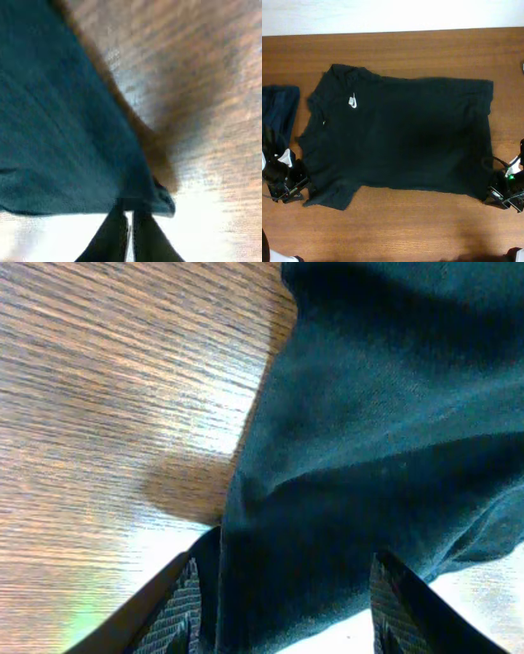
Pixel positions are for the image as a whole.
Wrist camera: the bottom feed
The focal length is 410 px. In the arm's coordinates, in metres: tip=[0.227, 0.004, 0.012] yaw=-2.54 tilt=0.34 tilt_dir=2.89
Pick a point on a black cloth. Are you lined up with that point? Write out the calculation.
Black cloth: at (453, 387)
Where the gripper would land: (265, 495)
Error right in the image ≈ 0.045 m
Error up in the image ≈ 0.032 m
Image right, in the arm's axes = (cos(yaw), sin(yaw)) = (cos(-2.54), sin(-2.54)) = (-0.824, -0.566)
Image up, in the arm's axes = (-sin(yaw), cos(yaw)) = (0.566, -0.824)
Move = error right × image right + error up × image up = 0.045 × (-0.824, -0.566) + 0.032 × (0.566, -0.824) = (-0.019, -0.052) m
Goal = tip + move = (0.227, 0.004) + (-0.019, -0.052) = (0.208, -0.048) m
Length of the move = √((-0.019)² + (-0.052)²) = 0.055 m
Lined up (within 0.02 m)? 0.055 ≥ 0.02, so no
